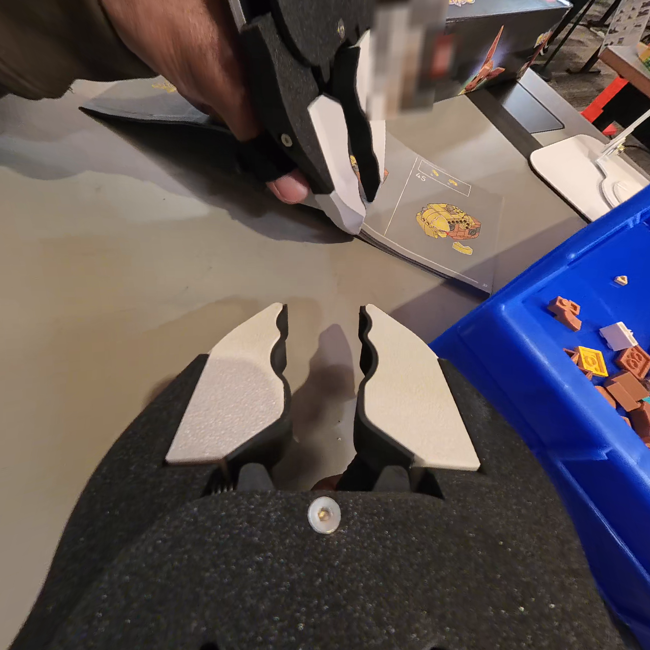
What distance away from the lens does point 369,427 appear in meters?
0.070

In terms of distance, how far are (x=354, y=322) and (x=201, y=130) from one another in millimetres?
206

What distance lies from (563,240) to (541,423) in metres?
0.245

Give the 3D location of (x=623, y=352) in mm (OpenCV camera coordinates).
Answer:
(190, 18, 173)

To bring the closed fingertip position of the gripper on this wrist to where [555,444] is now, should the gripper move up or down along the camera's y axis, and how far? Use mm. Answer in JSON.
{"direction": "down", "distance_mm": 57}

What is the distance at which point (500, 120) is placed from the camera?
0.341m

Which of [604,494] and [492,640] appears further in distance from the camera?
[604,494]

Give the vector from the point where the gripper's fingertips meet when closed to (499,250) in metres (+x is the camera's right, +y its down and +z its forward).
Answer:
(0.156, -0.058, 0.098)

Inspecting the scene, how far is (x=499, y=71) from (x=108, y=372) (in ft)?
1.722

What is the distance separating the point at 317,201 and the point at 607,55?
66.03 inches

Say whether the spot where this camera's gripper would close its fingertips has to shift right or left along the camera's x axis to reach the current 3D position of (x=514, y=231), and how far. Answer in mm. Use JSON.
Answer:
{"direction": "right", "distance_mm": 180}

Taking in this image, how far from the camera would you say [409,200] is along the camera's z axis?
23.8 cm

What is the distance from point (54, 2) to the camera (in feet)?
0.373

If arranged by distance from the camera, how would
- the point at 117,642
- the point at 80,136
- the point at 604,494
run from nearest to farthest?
1. the point at 117,642
2. the point at 604,494
3. the point at 80,136

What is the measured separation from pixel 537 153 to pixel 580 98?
3623mm

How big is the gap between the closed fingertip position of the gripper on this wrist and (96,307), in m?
0.128

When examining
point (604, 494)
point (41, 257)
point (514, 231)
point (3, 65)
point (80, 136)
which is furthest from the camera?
point (514, 231)

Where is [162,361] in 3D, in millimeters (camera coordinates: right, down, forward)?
(-89, 20, 149)

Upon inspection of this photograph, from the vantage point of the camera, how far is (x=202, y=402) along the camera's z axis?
0.248ft

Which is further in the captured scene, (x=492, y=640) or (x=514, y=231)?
(x=514, y=231)

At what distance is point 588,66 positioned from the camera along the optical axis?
2.810 meters

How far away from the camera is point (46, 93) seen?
0.471 feet

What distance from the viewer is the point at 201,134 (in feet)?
0.737

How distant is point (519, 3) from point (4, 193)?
0.508 metres

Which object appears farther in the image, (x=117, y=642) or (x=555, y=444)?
(x=555, y=444)

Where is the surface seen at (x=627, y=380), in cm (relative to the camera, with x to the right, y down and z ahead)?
(17.9, 3.3, 16.1)

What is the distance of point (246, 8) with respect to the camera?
100 millimetres
